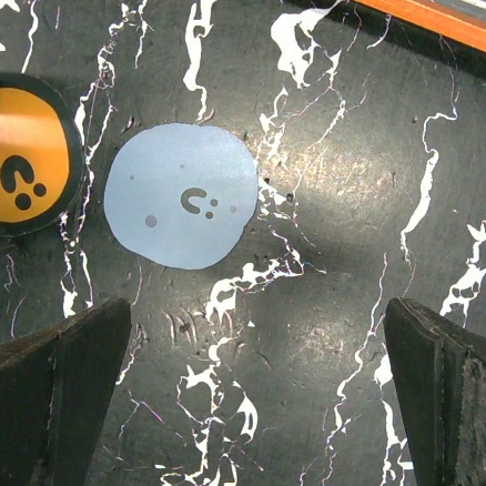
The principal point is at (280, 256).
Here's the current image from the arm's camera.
Report the 3D vector pointing from the gripper's fingertips to the yellow-orange disc. Axes: x right, y down, z forward. Units: cm.
(-14.4, -9.0, 9.5)
